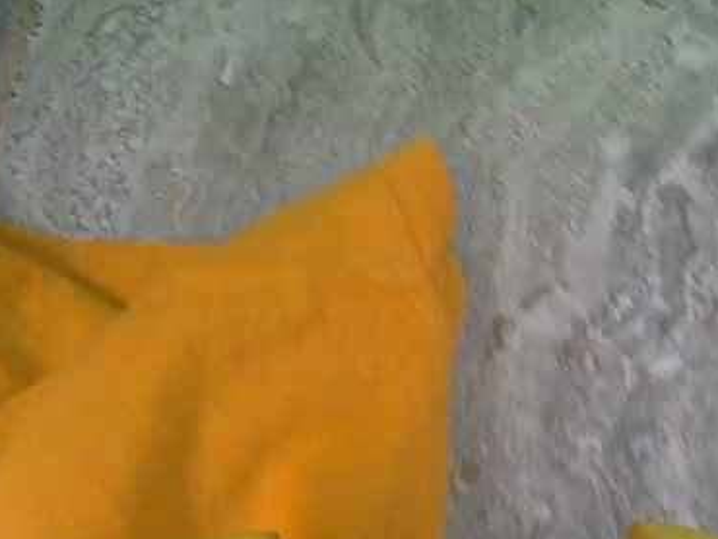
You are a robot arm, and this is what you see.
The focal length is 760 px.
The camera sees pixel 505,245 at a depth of 18.9 centimetres.
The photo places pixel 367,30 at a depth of 20.4 centimetres.
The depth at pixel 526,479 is 16.8 centimetres.
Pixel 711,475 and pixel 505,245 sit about 7.6 centimetres from each other.
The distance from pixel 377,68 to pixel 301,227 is 7.0 centimetres.
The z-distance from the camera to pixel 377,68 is 20.0 centimetres.
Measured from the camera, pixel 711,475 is 17.6 centimetres away.
